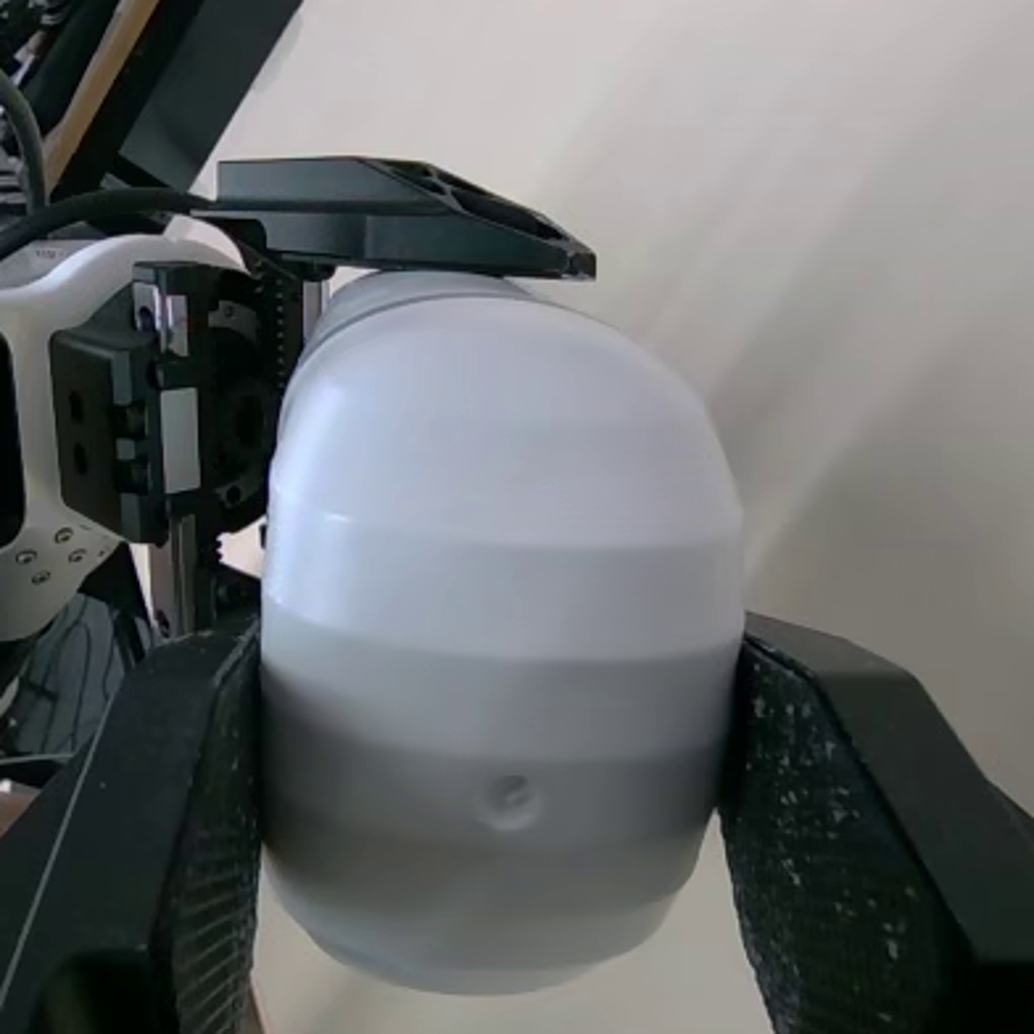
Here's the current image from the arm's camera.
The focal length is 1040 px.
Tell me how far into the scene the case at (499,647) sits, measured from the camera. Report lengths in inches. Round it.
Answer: 3 in
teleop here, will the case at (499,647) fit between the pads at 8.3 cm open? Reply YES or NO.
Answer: YES
